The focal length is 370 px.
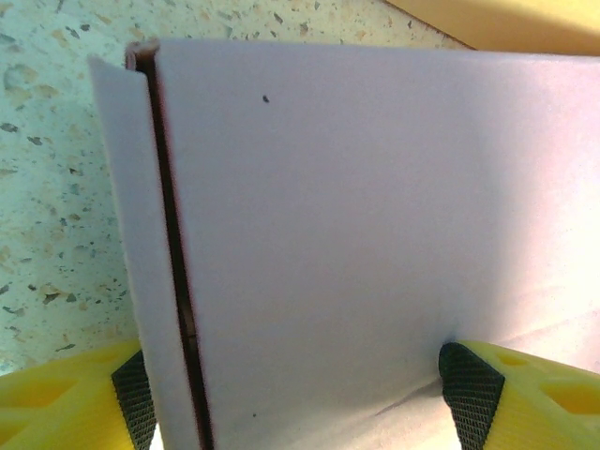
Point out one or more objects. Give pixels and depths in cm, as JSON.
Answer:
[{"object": "paper box", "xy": [355, 216], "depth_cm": 6.6}]

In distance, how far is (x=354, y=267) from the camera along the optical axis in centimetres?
6.9

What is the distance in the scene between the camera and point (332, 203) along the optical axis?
64 millimetres

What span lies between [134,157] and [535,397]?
0.075 meters

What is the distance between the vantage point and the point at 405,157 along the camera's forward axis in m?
0.068

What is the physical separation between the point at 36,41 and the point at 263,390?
0.084 m

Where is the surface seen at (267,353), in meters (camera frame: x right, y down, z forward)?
(-0.006, 0.024, 0.067)

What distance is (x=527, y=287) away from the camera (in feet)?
0.302

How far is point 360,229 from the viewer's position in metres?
0.068

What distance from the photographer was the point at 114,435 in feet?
0.235

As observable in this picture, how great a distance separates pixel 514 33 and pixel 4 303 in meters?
0.157

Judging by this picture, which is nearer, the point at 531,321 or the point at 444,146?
the point at 444,146

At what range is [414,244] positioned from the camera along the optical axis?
0.074m

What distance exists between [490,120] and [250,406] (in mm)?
74

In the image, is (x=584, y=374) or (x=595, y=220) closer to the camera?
(x=584, y=374)

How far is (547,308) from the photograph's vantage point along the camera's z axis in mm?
98

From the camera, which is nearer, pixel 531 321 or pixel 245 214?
pixel 245 214

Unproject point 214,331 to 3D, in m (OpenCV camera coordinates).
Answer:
(-0.014, 0.018, 0.061)
